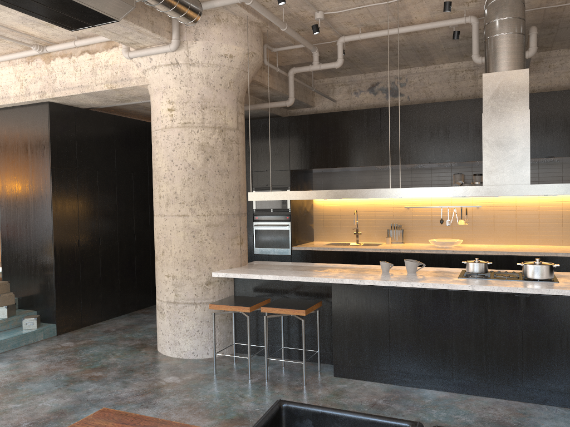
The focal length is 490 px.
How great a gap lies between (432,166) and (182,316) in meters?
4.49

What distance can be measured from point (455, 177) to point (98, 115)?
5380 mm

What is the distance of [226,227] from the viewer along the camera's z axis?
5429mm

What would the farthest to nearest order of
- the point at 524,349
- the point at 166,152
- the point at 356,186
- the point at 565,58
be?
1. the point at 356,186
2. the point at 565,58
3. the point at 166,152
4. the point at 524,349

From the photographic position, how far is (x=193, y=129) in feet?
17.3

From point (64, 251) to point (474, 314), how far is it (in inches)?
200

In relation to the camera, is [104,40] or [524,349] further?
[104,40]

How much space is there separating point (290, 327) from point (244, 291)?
2.15 ft

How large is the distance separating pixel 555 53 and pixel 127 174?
659 centimetres

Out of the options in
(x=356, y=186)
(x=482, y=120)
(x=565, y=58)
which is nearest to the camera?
(x=482, y=120)

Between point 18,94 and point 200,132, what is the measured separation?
9.15 feet

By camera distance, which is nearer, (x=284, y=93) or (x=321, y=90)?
(x=284, y=93)

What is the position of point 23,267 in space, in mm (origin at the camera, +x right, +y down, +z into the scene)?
(-3493, 716, 6584)

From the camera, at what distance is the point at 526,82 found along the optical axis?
13.8 ft

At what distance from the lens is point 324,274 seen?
16.2 ft

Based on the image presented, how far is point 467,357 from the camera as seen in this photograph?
4206 millimetres

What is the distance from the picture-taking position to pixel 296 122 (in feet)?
25.4

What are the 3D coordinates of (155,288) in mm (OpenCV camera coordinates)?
(-2151, 1248, 8169)

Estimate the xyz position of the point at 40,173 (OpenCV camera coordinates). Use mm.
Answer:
(-3158, -522, 6388)

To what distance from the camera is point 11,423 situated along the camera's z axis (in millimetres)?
3844

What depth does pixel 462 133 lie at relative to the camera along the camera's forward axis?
6747 millimetres

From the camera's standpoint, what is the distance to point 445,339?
14.0ft

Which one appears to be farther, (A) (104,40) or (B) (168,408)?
(A) (104,40)
